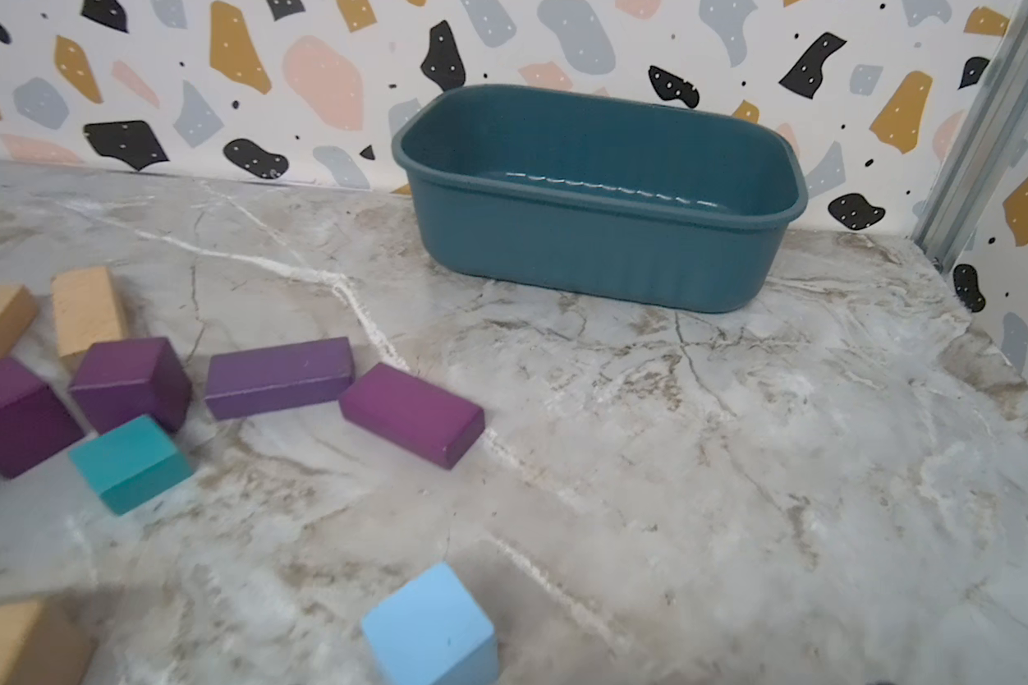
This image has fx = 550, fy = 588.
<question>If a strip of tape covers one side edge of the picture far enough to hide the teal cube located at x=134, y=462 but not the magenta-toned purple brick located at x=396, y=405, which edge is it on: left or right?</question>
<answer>left</answer>
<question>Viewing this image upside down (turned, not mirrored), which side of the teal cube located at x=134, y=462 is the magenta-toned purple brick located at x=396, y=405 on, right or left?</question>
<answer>left</answer>
